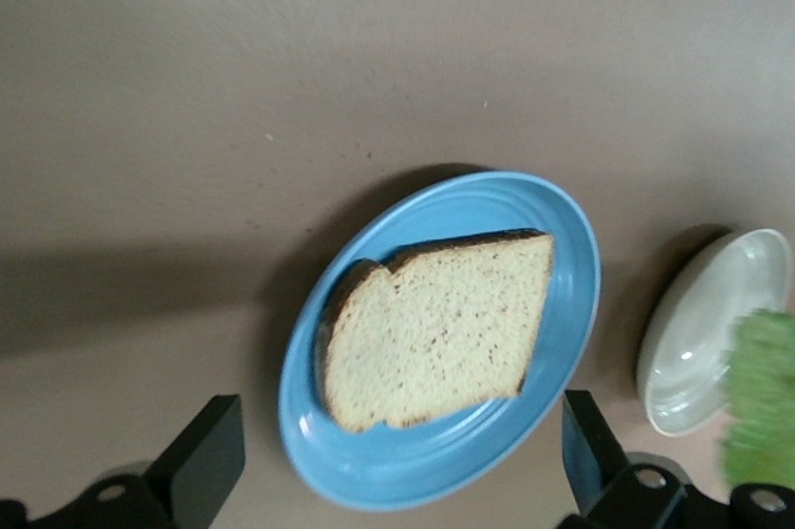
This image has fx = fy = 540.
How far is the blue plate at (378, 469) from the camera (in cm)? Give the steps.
Actual span ≈ 19.6 cm
Opposite edges: (301, 476), (574, 204)
Apparent span = √((574 - 301)² + (476 - 204)²) = 385 px
Depth = focal length × actual span / apparent span = 540 × 19.6 / 385 = 27.5 cm
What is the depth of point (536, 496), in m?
0.429
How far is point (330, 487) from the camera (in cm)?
27.1
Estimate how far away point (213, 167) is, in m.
0.213
